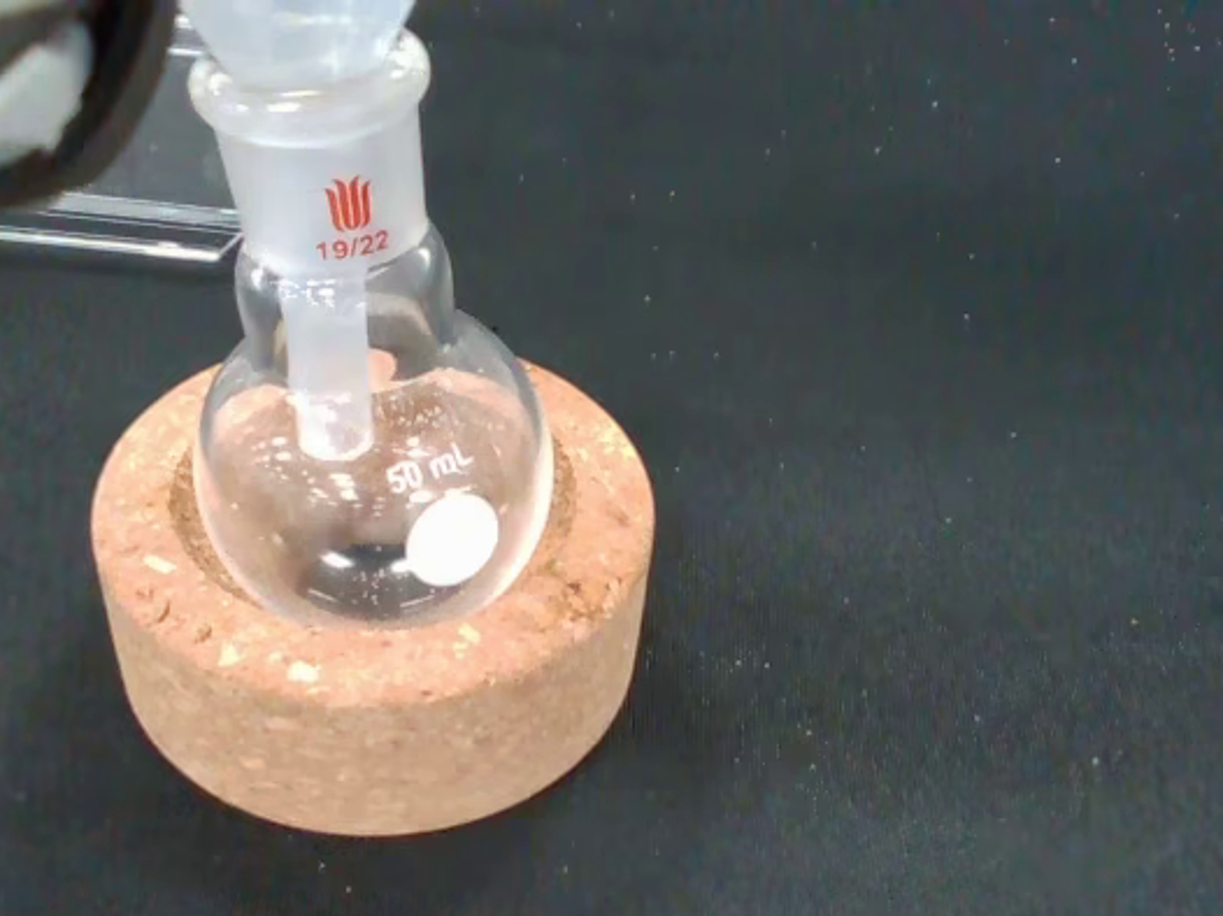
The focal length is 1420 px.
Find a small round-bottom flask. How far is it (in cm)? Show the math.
Pixel: (373, 452)
Edge pixels: (320, 92), (394, 624)
Span in pixels = √((394 − 320)² + (624 − 92)²) = 537 px
True span ≈ 6.5 cm
Depth = focal length × true span ÷ span in pixels = 1420 × 6.5 ÷ 537 = 17.2 cm
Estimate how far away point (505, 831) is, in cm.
19.5
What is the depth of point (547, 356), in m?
0.28
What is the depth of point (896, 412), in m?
0.27
